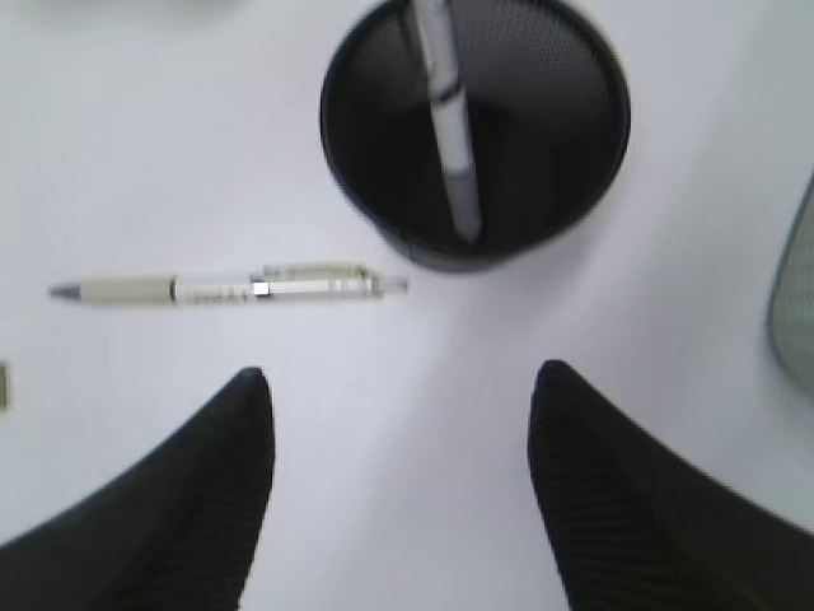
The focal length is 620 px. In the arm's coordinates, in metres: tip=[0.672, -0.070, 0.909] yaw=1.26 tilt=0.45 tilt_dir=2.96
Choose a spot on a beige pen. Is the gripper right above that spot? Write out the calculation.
Beige pen: pixel (229, 289)
Where the gripper would land: (418, 350)
Gap right in the image: about -0.078 m
Gap up in the image: about 0.025 m
Image right, in the arm's axes = (cos(yaw), sin(yaw)) = (cos(1.26), sin(1.26)) = (0.306, 0.952)
Image up, in the arm's axes = (-sin(yaw), cos(yaw)) = (-0.952, 0.306)
Move = gap right * image right + gap up * image up = -0.078 * (0.306, 0.952) + 0.025 * (-0.952, 0.306) = (-0.048, -0.067) m
New position = tip + move = (0.672, -0.070) + (-0.048, -0.067) = (0.624, -0.137) m
Distance to move = sqrt((-0.048)^2 + (-0.067)^2) = 0.082 m
Lined up (within 0.02 m)? 0.082 >= 0.02, so no
